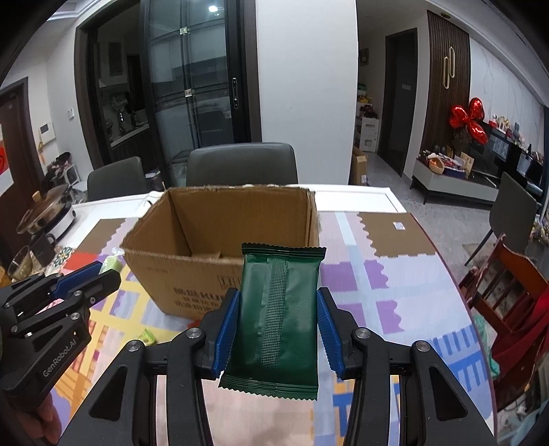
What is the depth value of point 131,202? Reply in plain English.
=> Somewhere near 62.5 cm.
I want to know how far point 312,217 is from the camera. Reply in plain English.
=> I'd estimate 25.8 cm.
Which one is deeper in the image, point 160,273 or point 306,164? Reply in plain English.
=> It's point 306,164.
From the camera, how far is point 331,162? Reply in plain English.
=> Maybe 134.1 cm.
